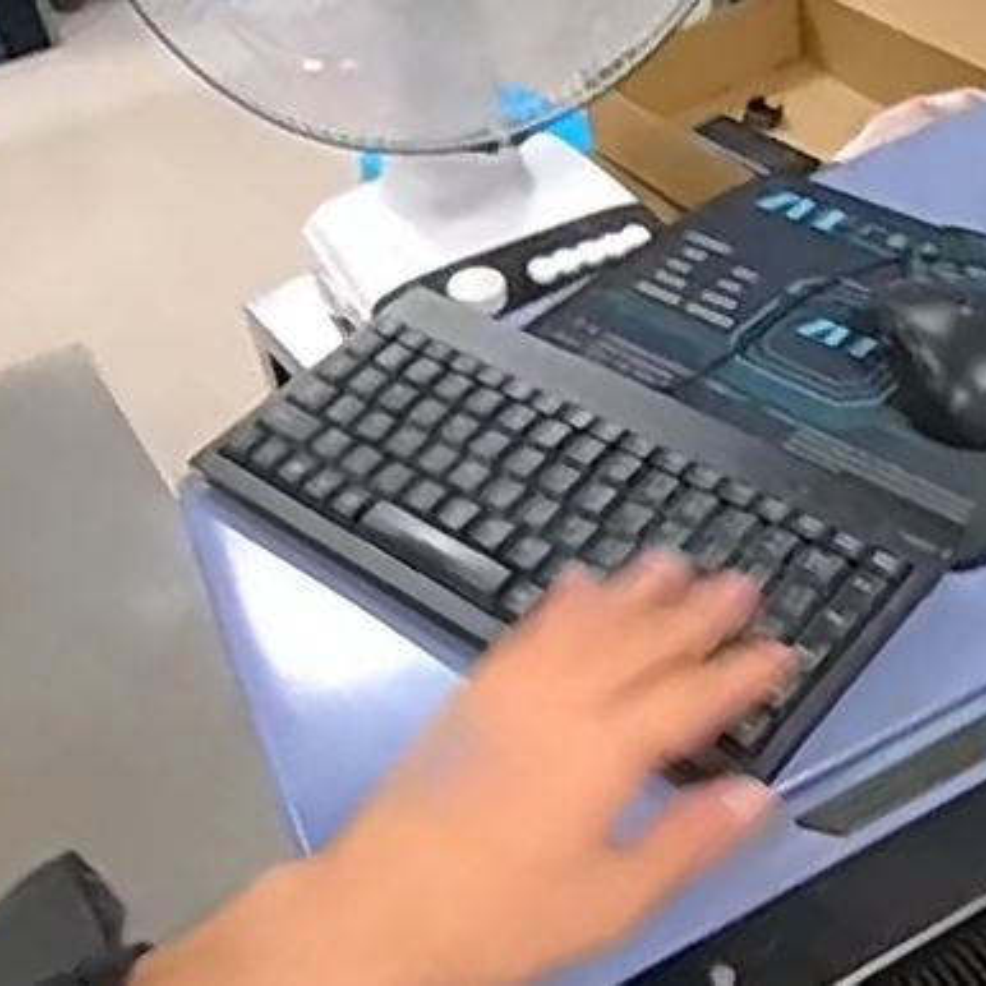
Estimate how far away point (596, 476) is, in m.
0.570
